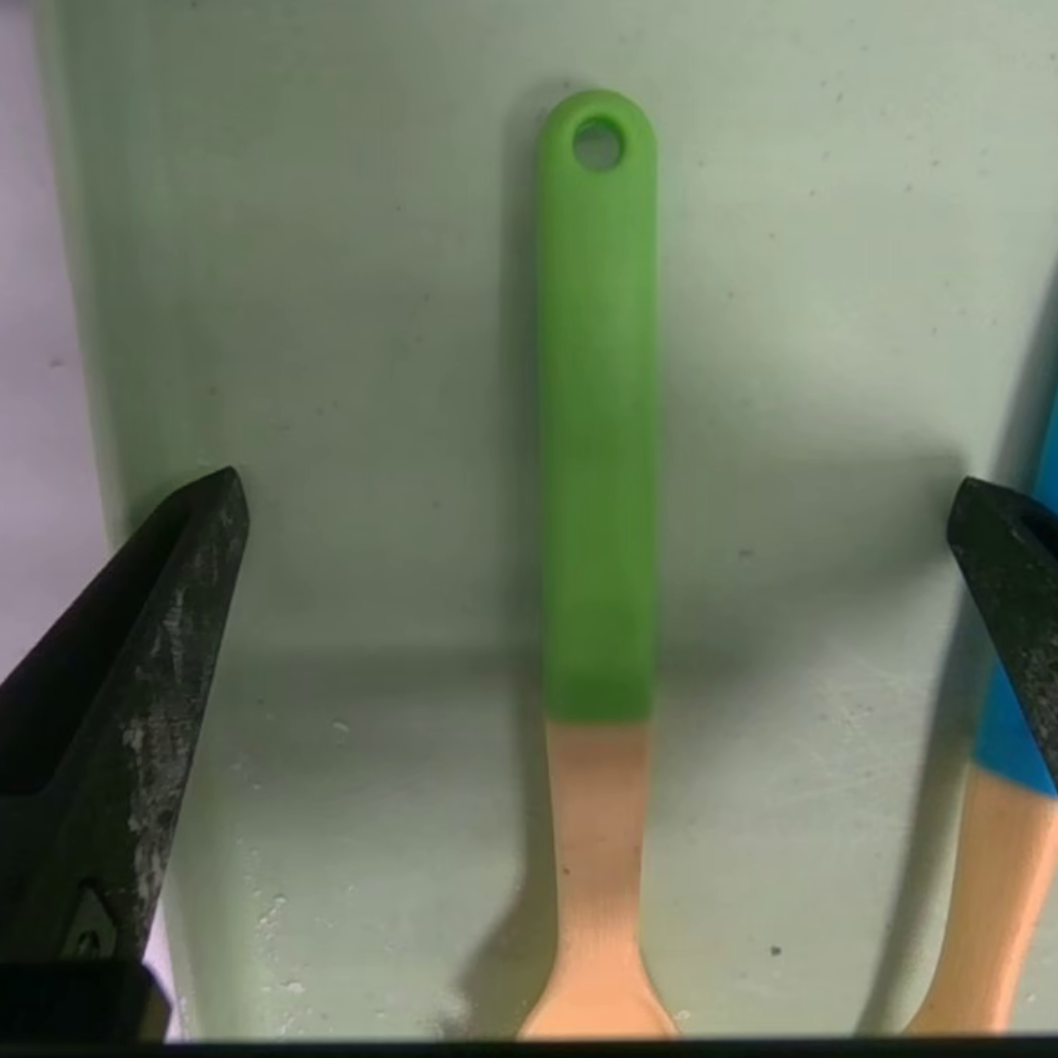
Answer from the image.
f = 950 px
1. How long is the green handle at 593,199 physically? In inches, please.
3.1 in
